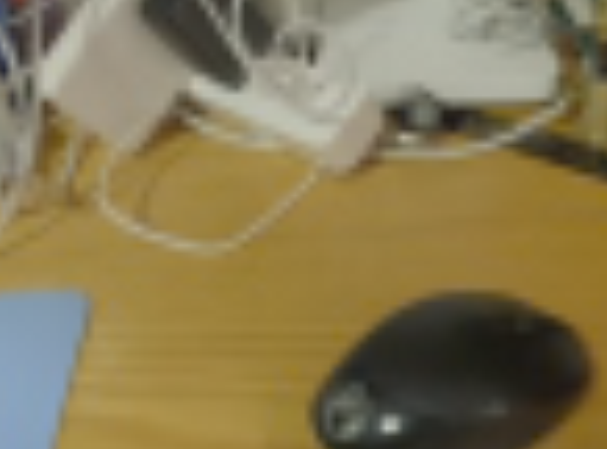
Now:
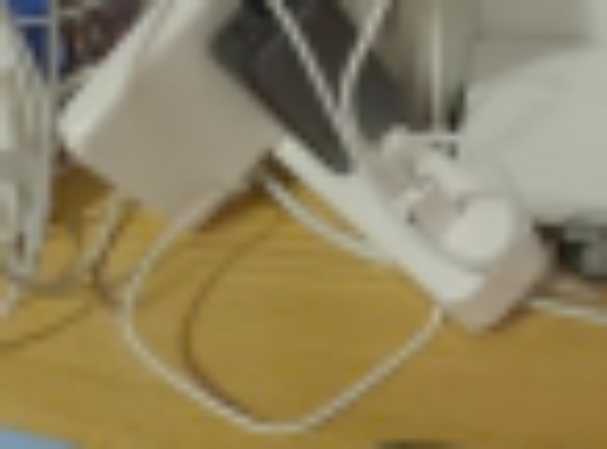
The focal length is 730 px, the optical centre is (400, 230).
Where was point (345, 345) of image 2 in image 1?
[254, 197]
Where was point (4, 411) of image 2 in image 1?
[14, 284]
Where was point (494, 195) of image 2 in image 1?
[343, 80]
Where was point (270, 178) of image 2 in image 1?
[184, 111]
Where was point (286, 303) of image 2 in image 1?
[210, 183]
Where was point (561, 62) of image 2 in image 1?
[390, 7]
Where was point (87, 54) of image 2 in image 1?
[33, 45]
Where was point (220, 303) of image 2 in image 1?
[162, 191]
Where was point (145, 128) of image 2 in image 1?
[97, 74]
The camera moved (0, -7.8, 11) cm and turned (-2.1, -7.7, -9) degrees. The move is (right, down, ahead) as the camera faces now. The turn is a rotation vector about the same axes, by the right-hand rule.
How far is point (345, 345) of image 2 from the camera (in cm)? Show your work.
Same point in image 1: (254, 197)
Lens distortion: small
Corrected for the turn = (254, 197) rotated by (2.1, 7.7, 9) degrees = (362, 156)
Parallax in y = 156 - 345 = -189 px
Pixels from centre = 156 - 230 = -74 px
Depth = (focal length * move down - pixels from centre * move ahead) / parallax = (730 * (-7.8) - (-74) * 11) / (-189) = (-5694 - (-814)) / (-189) = -4880 / (-189) = 25.8 cm
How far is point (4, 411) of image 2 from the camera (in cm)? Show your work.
Same point in image 1: (14, 284)
Lens distortion: too large to triangulate
Estimated depth ≈ 23.1 cm
